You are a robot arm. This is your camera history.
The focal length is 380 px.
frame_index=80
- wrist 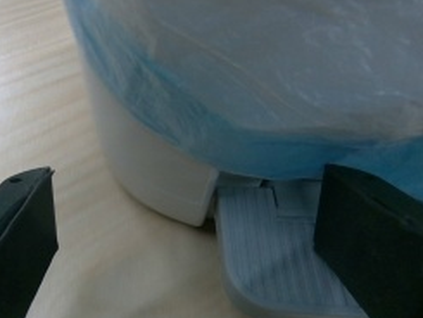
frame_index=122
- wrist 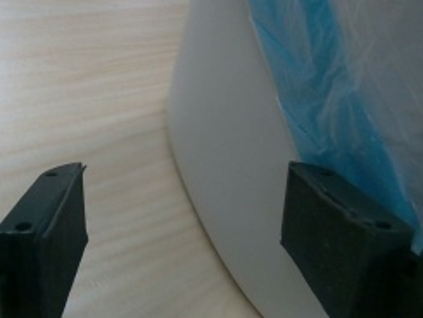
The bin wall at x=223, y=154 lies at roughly 15.1cm from the camera.
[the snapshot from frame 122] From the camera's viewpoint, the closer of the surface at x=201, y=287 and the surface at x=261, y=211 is the surface at x=261, y=211.
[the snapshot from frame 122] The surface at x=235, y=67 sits 11.9cm from the camera.
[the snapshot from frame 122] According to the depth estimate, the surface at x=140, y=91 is 22.5cm from the camera.
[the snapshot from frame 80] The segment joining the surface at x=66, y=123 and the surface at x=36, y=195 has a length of 8.8cm.
